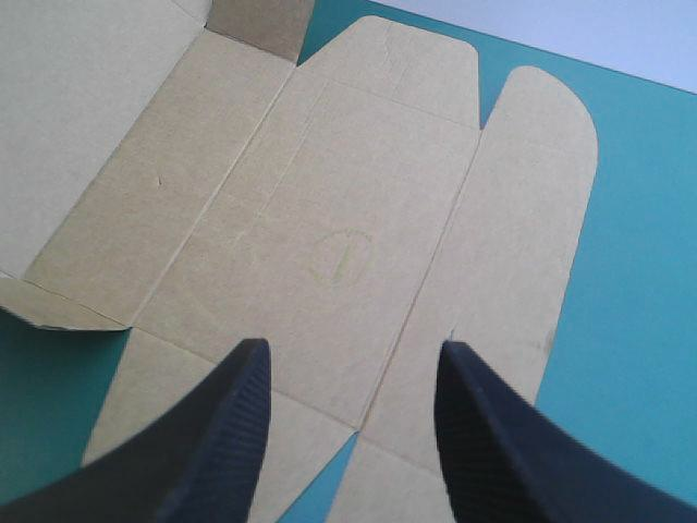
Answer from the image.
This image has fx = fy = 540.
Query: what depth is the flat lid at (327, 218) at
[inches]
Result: 17.4 inches
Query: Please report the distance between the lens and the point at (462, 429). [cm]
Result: 9.9 centimeters
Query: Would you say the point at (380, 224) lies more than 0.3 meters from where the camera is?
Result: yes
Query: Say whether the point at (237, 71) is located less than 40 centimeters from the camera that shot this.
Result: no
